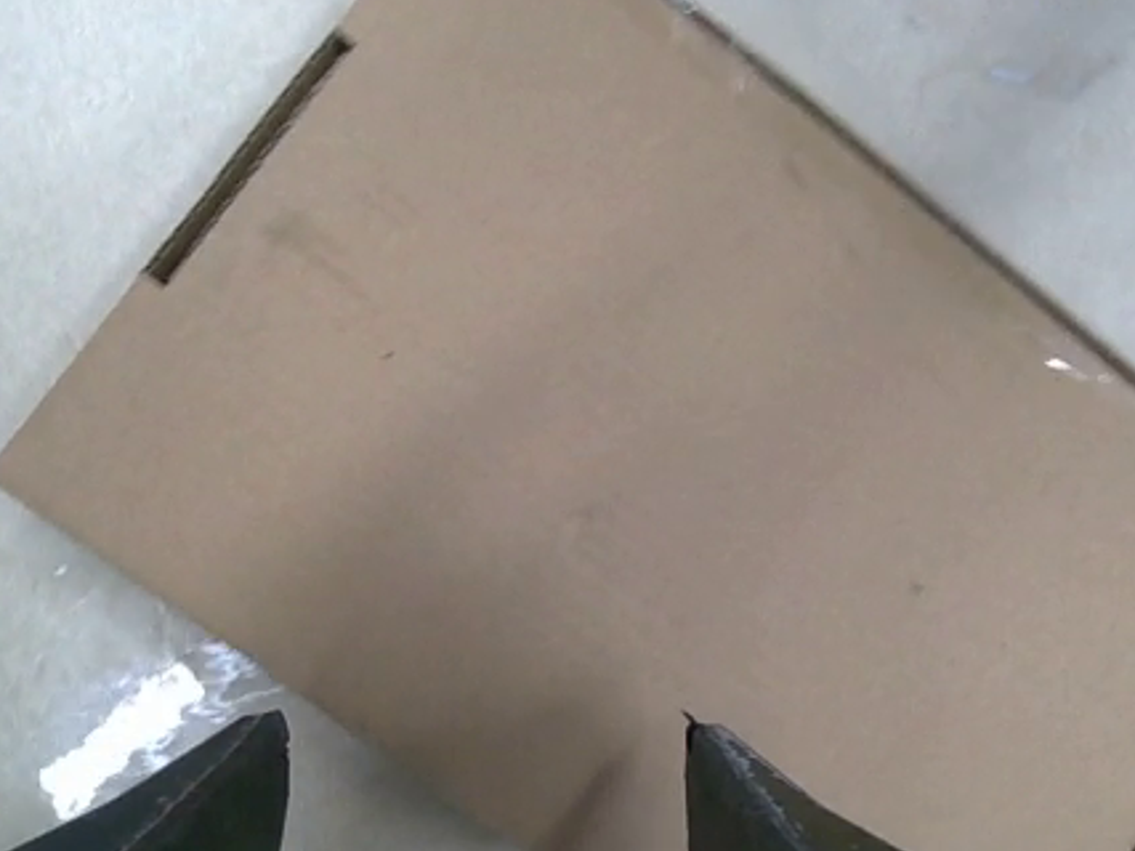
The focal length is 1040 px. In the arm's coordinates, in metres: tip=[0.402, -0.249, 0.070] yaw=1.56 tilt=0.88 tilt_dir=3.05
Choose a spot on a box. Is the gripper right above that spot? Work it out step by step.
Box: at (556, 397)
Going straight down, the gripper lands at: (476, 728)
Gap right in the image ≈ 0.012 m
Gap up in the image ≈ 0.054 m
Image right, in the arm's axes = (cos(yaw), sin(yaw)) = (cos(1.56), sin(1.56)) = (0.011, 1.000)
Image up, in the arm's axes = (-sin(yaw), cos(yaw)) = (-1.000, 0.011)
Move = gap right × image right + gap up × image up = 0.012 × (0.011, 1.000) + 0.054 × (-1.000, 0.011) = (-0.054, 0.013) m
New position = tip + move = (0.402, -0.249) + (-0.054, 0.013) = (0.348, -0.236) m
Length of the move = √((-0.054)² + 0.013²) = 0.056 m
Lined up (within 0.02 m)? 0.056 ≥ 0.02, so no
